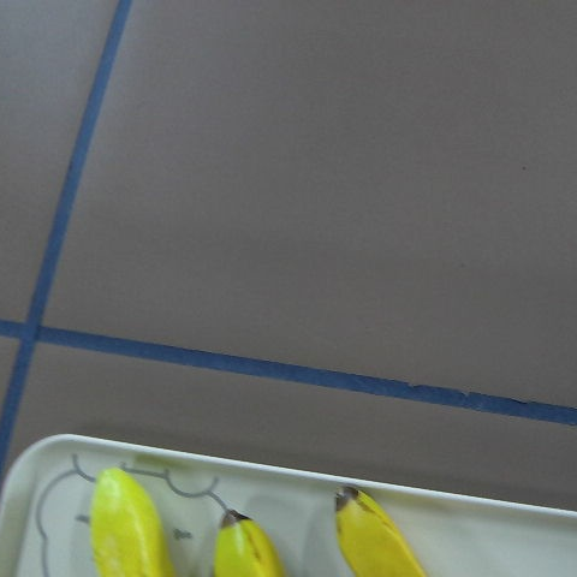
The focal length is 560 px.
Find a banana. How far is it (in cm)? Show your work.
Position in the image: (375, 549)
Endpoints: (344, 556), (394, 525)
Span in pixels = sqrt((394 - 344)**2 + (556 - 525)**2) = 59 px
Real span ~ 2.9 cm
Distance from the camera = focal length * real span / span in pixels = 560 * 2.9 / 59 = 27.5 cm
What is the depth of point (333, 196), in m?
0.36
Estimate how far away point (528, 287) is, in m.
0.34
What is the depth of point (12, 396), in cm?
33.6
